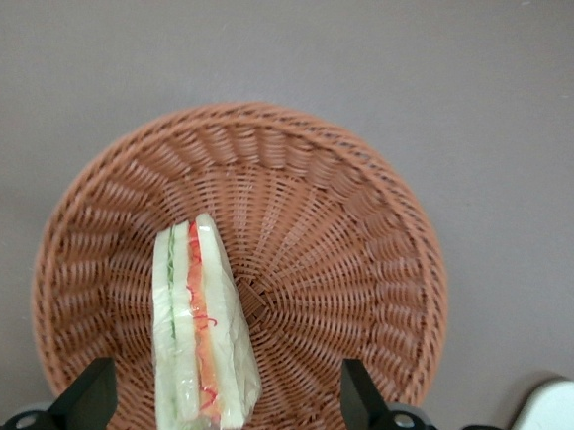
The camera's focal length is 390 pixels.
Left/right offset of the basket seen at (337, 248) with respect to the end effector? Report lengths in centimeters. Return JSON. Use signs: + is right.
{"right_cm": 7.5}

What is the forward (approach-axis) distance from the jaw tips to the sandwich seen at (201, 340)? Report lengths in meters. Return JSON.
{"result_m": 0.067}

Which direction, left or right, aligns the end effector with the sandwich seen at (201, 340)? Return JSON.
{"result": "left"}

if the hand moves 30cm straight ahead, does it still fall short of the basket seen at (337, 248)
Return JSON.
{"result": false}

